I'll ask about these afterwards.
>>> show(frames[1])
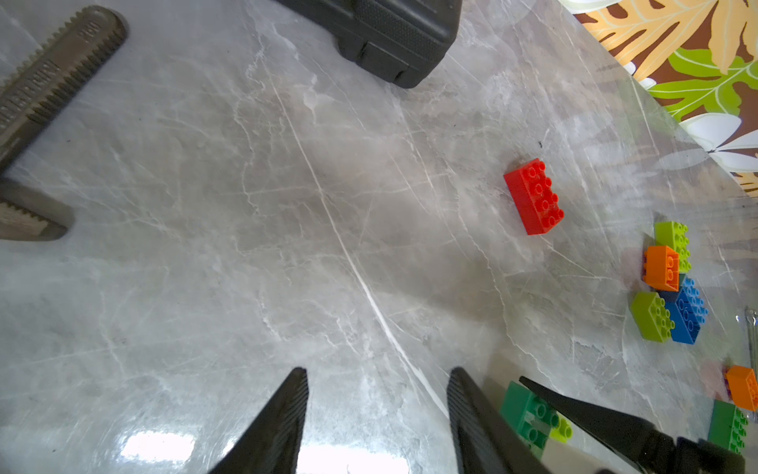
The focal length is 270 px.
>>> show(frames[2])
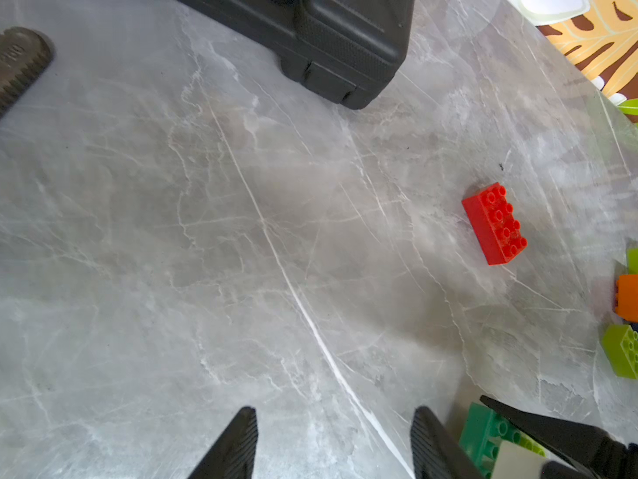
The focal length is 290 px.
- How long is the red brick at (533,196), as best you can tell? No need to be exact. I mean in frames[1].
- 6 centimetres
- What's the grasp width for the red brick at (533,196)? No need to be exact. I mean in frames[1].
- 4 centimetres
